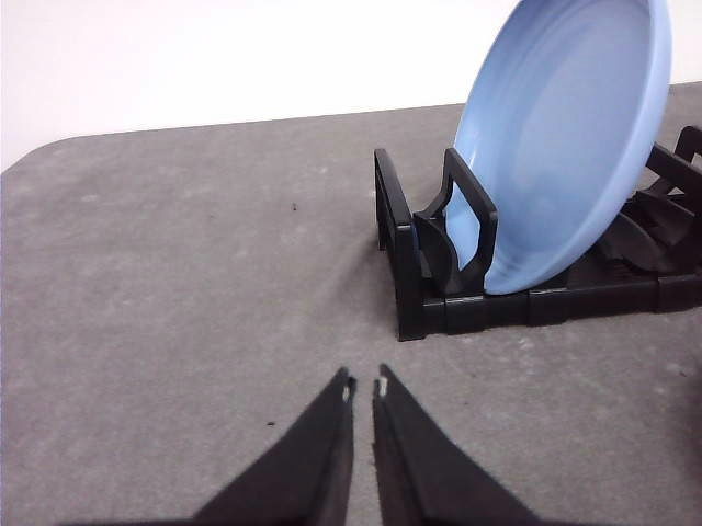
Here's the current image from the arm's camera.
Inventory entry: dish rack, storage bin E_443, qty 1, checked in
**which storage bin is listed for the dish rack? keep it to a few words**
Bin E_443

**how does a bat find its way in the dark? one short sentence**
Most bats use echolocation, listening for echoes of their own calls.

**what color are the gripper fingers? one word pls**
Black

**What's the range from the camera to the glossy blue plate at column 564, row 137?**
around 30.1cm

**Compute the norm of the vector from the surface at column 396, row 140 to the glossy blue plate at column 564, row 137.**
around 31.2cm

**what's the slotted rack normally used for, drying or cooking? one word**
Drying

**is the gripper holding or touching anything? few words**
Nothing

